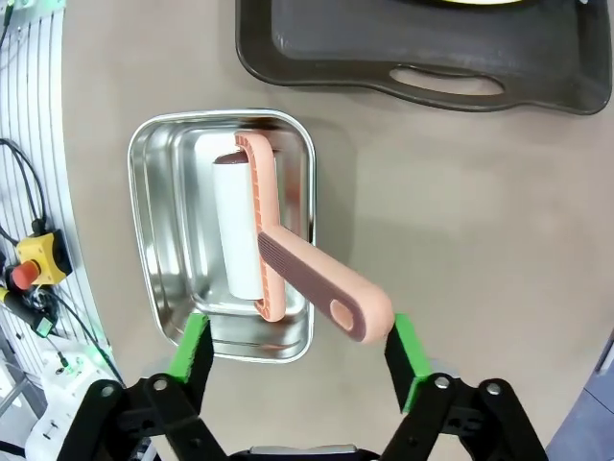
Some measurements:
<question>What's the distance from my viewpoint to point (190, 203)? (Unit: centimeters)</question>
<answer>It's roughly 27.6 centimetres from the lens.</answer>
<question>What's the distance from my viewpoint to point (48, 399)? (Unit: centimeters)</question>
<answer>It's roughly 48.5 centimetres from the lens.</answer>
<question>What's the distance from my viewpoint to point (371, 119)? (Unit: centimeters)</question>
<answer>It's roughly 24.1 centimetres from the lens.</answer>
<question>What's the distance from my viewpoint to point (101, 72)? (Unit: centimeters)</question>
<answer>It's roughly 24.4 centimetres from the lens.</answer>
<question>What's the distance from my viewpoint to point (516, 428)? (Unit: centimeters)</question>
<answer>It's roughly 7.1 centimetres from the lens.</answer>
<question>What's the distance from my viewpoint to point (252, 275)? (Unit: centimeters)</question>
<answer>It's roughly 24.3 centimetres from the lens.</answer>
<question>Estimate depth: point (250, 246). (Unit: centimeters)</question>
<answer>Roughly 23.5 centimetres.</answer>
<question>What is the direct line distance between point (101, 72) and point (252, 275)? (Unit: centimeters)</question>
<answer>Around 22.4 centimetres, point to point.</answer>
